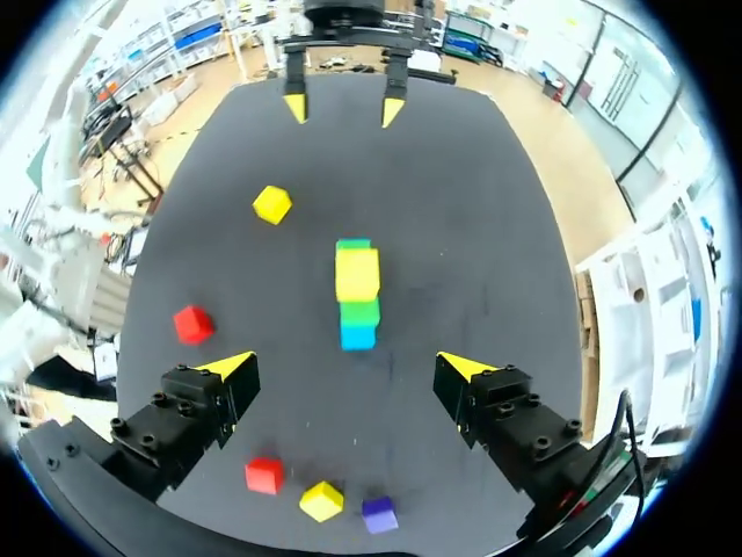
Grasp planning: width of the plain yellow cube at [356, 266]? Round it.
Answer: Around 3cm.
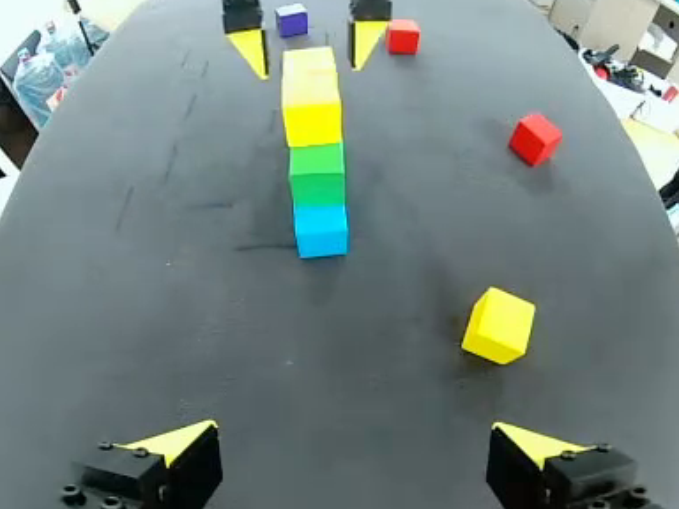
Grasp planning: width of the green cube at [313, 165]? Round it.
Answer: Around 3cm.
